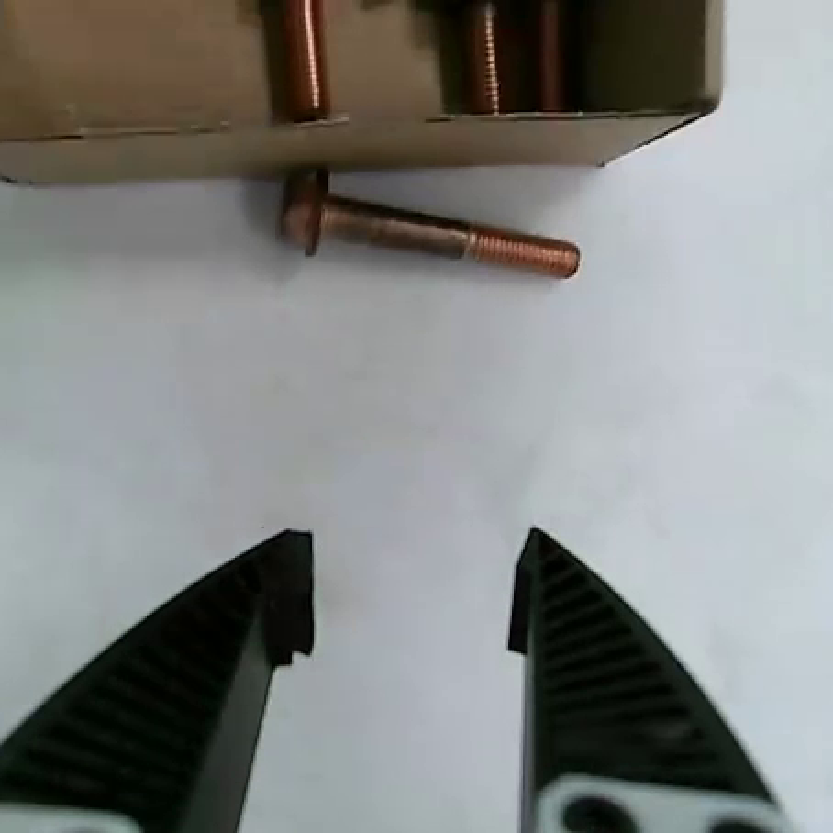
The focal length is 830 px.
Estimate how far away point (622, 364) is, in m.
0.221
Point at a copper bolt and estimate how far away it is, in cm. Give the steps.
Location: (428, 232)
Edge pixels: (283, 208), (578, 250)
Apparent size = sqrt((578 - 283)^2 + (250 - 208)^2) = 298 px
Physical size ≈ 7.5 cm
Depth = focal length * physical size / apparent size = 830 * 7.5 / 298 = 20.9 cm
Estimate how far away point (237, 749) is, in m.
0.102
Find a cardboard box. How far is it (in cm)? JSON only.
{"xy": [133, 138], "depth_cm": 16.3}
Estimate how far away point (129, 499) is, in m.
0.217
